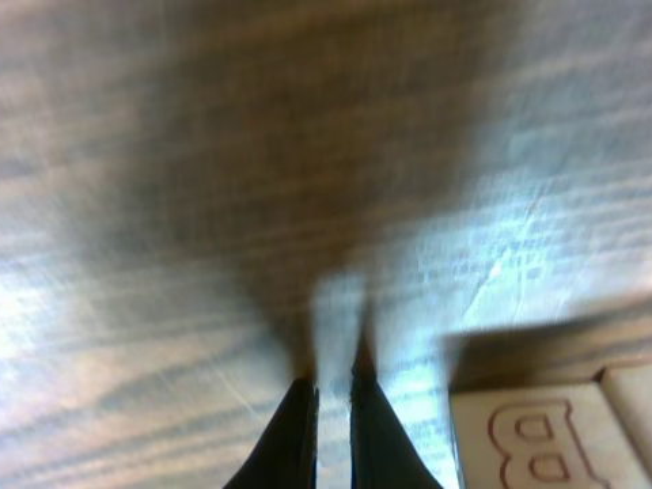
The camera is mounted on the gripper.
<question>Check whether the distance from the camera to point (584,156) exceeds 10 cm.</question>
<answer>No</answer>
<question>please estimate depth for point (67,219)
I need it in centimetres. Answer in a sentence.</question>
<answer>That's 7.5 cm.</answer>
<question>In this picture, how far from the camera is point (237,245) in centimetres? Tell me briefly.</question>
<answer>Roughly 7.5 cm.</answer>
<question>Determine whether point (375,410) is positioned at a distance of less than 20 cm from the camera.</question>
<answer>Yes</answer>
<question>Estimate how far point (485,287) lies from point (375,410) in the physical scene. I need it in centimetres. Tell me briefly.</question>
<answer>Around 2.9 cm, point to point.</answer>
